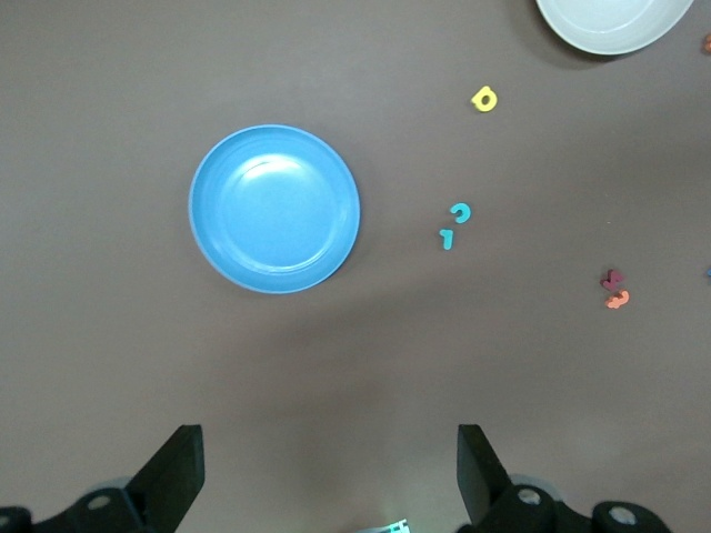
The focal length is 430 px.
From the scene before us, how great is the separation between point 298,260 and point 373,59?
25.2 cm

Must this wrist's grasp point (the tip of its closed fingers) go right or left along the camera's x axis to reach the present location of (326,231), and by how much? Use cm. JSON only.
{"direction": "left", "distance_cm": 3.0}

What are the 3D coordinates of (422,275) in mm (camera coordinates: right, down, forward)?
(82, 6, 559)

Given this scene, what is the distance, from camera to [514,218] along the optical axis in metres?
0.548

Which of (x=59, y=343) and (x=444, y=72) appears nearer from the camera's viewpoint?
(x=444, y=72)

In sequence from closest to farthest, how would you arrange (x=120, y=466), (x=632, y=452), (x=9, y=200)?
(x=9, y=200) < (x=120, y=466) < (x=632, y=452)

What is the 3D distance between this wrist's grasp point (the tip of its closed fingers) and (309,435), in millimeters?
476

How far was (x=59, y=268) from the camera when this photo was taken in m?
0.527

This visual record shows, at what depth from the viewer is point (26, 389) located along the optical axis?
563 millimetres

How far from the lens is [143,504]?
0.112m

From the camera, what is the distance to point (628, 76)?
1.689 ft

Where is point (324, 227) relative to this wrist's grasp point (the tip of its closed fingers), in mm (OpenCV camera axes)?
(-31, -117, 365)

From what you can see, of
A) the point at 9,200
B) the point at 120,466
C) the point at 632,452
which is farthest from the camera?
the point at 632,452

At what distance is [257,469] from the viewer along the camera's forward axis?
2.013 ft

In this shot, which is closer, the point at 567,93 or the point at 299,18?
the point at 299,18

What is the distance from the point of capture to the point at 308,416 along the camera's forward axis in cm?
59.8

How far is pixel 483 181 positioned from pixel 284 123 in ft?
0.824

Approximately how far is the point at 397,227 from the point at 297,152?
0.151m

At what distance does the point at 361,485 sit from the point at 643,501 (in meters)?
0.448

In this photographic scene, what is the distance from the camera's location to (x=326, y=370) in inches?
22.92

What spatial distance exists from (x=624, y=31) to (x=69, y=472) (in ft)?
3.001

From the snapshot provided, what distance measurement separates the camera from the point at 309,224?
0.528 m

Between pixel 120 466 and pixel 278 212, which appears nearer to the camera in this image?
pixel 278 212

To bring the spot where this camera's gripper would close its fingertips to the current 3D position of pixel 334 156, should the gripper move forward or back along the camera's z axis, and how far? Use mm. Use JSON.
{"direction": "forward", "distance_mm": 324}

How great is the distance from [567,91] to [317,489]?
24.83 inches

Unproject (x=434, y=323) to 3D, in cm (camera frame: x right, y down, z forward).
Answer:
(10.1, 7.0, 57.6)

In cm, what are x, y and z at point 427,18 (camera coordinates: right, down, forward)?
(7.7, -28.8, 48.5)
